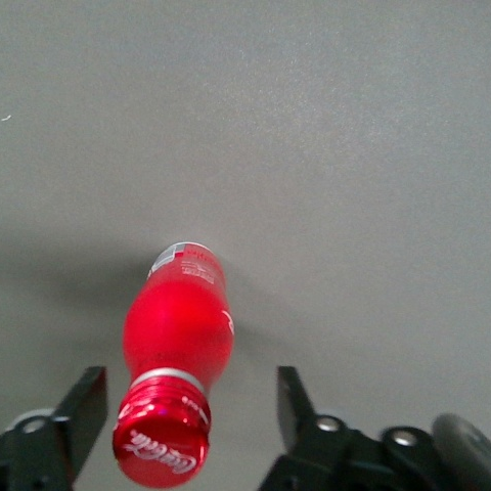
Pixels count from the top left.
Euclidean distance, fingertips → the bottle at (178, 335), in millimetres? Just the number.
31
